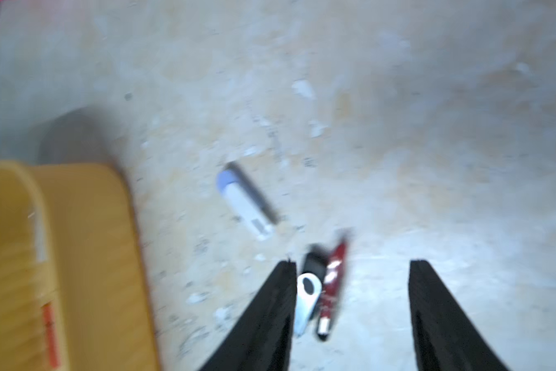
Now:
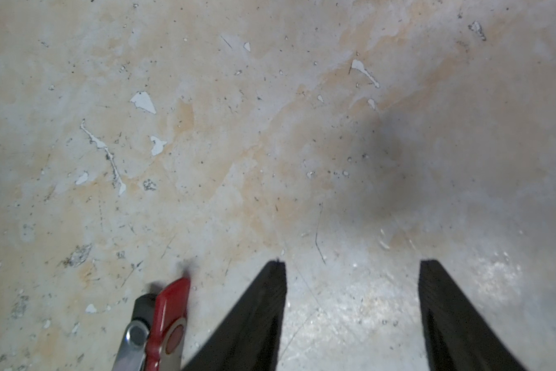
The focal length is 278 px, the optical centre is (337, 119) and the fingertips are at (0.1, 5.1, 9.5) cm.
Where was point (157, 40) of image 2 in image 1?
[316, 33]
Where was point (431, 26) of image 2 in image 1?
out of view
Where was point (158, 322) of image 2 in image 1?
[329, 279]
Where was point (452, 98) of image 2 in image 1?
out of view
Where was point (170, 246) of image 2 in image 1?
[329, 216]
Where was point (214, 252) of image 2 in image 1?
[370, 225]
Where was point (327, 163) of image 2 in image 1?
[483, 159]
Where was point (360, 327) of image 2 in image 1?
[509, 307]
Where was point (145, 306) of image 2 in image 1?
[313, 263]
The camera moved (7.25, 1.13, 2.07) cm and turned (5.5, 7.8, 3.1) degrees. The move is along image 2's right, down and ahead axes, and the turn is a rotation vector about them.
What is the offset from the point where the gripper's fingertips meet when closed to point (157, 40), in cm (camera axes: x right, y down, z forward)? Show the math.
Match in image 1: (316, 33)
Lens distortion: small
Corrected for the turn = (316, 33) rotated by (-5.5, -7.8, -3.1) degrees = (274, 62)
Shift in x = 274 - 157 = 117 px
Pixels from centre = 274 - 337 = -63 px
Depth = (focal length * move right - pixels from centre * move ahead) / shift = (278 * 7.25 - (-63) * 2.07) / 117 = (2015.5 - (-130.41)) / 117 = 2145.91 / 117 = 18.3 cm
Right of the camera: about -11.9 cm
Down from the camera: about -4.9 cm
From the fingertips = (right, down, depth) - fingertips = (-11.9, -4.9, 18.3) - (0.1, 5.1, 9.5) = (-12.0, -10.0, 8.8) cm
If I closed now, would that point be between the fingertips? no
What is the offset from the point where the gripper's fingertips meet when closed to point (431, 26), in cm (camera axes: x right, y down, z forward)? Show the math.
Match in image 1: out of view, so can't triangulate
Depth: about 15.2 cm
Right of the camera: about 5.1 cm
Down from the camera: about -4.8 cm
From the fingertips = (right, down, depth) - fingertips = (5.1, -4.8, 15.2) - (0.1, 5.1, 9.5) = (5.0, -9.9, 5.7) cm
If I closed now, would that point be between the fingertips? no
